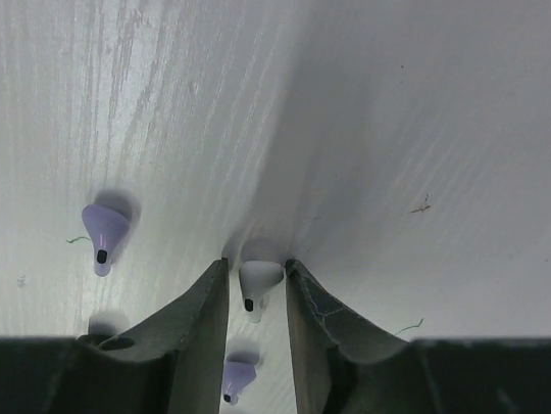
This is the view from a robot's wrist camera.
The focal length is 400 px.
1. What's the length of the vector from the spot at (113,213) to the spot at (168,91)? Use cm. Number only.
4.5
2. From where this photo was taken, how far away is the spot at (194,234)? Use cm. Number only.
14.5
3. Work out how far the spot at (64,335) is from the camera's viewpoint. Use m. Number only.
0.175
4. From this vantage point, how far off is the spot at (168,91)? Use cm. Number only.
11.8
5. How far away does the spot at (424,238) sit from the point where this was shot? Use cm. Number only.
14.3
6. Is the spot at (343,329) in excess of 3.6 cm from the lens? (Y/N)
Y
